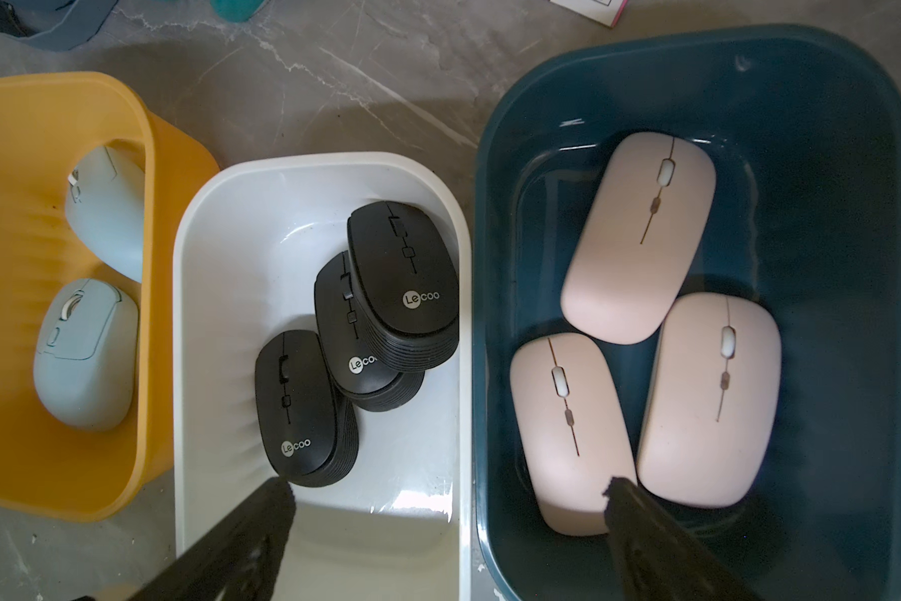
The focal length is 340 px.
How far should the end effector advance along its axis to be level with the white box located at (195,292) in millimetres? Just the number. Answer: 110
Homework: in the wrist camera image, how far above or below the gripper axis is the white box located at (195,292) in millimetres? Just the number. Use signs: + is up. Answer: 7
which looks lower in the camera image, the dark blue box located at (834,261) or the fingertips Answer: the fingertips
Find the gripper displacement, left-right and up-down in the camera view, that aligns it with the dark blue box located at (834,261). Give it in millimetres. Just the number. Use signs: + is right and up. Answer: [177, 36]
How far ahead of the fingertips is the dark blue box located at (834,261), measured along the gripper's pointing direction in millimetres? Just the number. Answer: 81
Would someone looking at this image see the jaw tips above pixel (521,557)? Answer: yes
